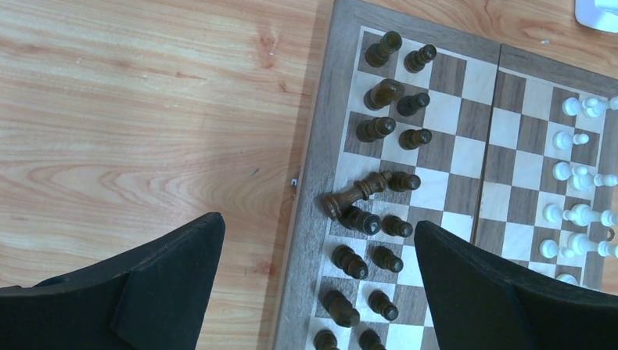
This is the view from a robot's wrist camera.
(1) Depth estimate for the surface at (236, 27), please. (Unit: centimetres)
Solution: 25.7 cm.
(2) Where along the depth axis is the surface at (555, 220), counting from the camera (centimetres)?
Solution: 28.4 cm.
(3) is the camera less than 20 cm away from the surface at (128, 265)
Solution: Yep
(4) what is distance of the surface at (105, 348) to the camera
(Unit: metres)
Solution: Approximately 0.071 m.
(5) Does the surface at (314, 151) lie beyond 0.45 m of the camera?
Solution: Nope
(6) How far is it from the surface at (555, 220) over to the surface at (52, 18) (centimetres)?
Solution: About 41.7 cm.
